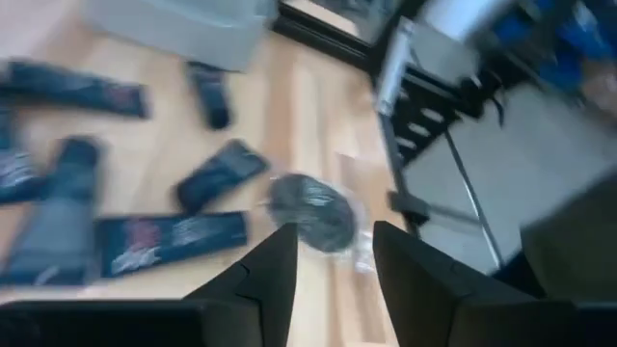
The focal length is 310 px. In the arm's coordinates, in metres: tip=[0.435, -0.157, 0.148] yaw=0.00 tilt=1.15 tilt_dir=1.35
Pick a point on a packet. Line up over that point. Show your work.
Packet: at (310, 209)
Where the gripper would land: (226, 341)
Error right in the image ≈ 0.057 m
Error up in the image ≈ 0.122 m
Image right, in the arm's axes = (cos(yaw), sin(yaw)) = (cos(0.00), sin(0.00)) = (1.000, 0.000)
Image up, in the arm's axes = (-sin(yaw), cos(yaw)) = (0.000, 1.000)
Move = error right · image right + error up · image up = 0.057 · (1.000, 0.000) + 0.122 · (0.000, 1.000) = (0.057, 0.122) m
Target = tip + move = (0.435, -0.157) + (0.057, 0.122) = (0.492, -0.035) m
Distance to move = √(0.057² + 0.122²) = 0.135 m
Lined up before the move (within 0.02 m)? 0.135 ≥ 0.02, so no
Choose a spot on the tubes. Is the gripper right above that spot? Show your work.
Tubes: at (170, 240)
Where the gripper would land: (226, 341)
Error right in the image ≈ -0.055 m
Error up in the image ≈ 0.054 m
Image right, in the arm's axes = (cos(yaw), sin(yaw)) = (cos(0.00), sin(0.00)) = (1.000, 0.000)
Image up, in the arm's axes = (-sin(yaw), cos(yaw)) = (0.000, 1.000)
Move = error right · image right + error up · image up = -0.055 · (1.000, 0.000) + 0.054 · (0.000, 1.000) = (-0.055, 0.054) m
Target = tip + move = (0.435, -0.157) + (-0.055, 0.054) = (0.380, -0.103) m
Distance to move = √((-0.055)² + 0.054²) = 0.077 m
Lined up (within 0.02 m)? 0.077 ≥ 0.02, so no
